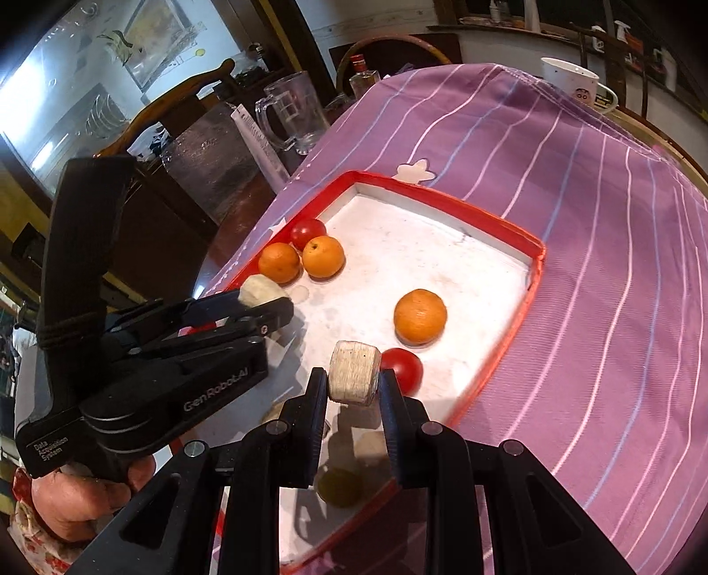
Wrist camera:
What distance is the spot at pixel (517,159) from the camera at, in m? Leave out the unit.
0.218

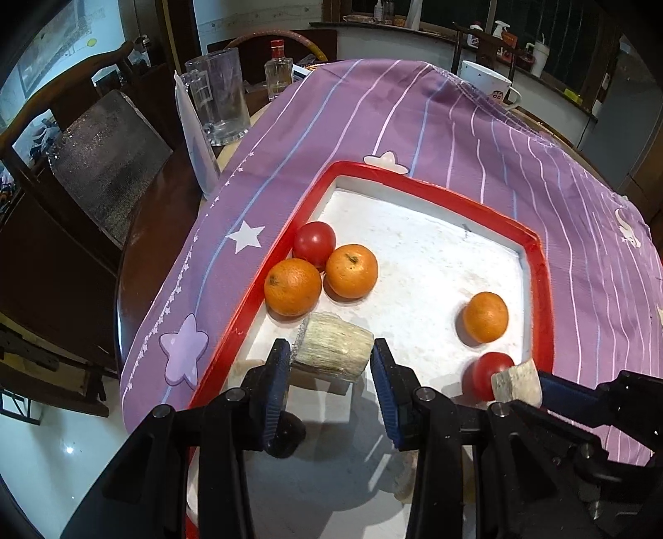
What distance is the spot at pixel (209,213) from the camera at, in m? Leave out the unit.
0.215

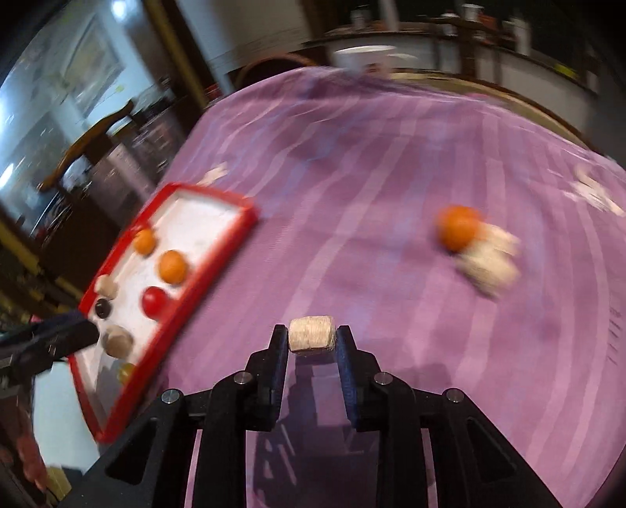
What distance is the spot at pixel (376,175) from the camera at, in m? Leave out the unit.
0.225

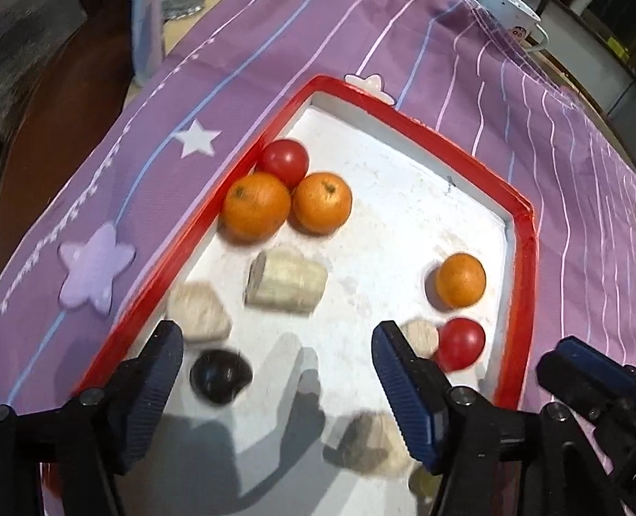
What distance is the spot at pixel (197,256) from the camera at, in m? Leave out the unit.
0.174

